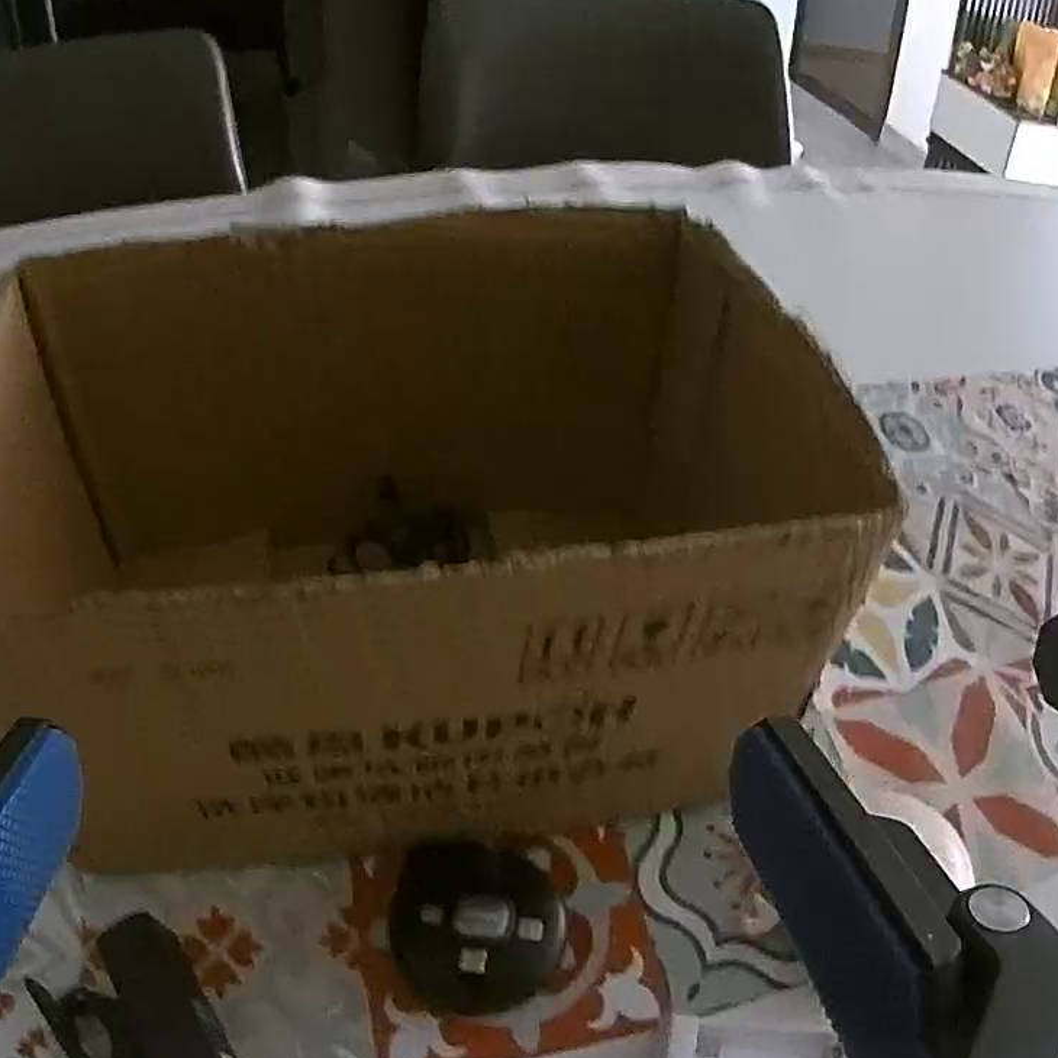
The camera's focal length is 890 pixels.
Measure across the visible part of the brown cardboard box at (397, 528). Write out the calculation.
Physical size ~ 19.2 cm
Edges: (365, 228), (431, 833)
Apparent size = sqrt((431 - 365)**2 + (833 - 228)**2) = 609 px
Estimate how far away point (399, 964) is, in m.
0.240
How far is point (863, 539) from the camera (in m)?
0.185
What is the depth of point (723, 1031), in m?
0.221
